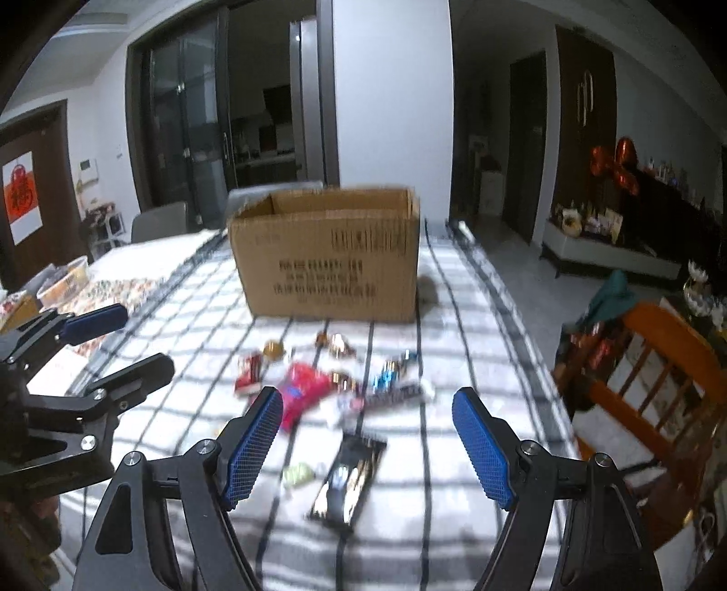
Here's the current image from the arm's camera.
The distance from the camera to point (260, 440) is 9 cm.
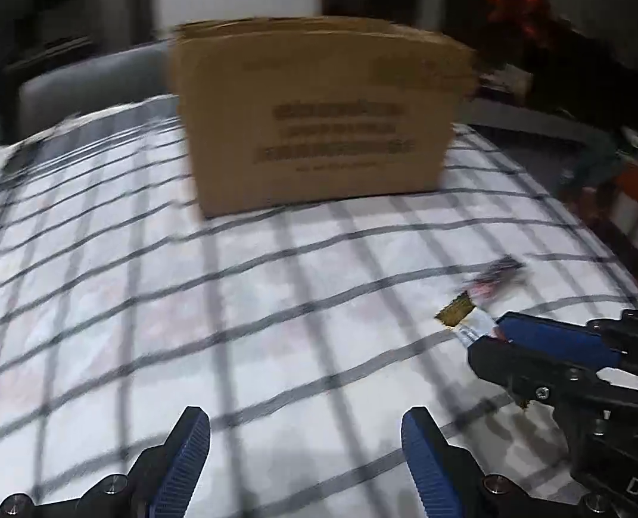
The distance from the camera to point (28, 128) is 54 cm.
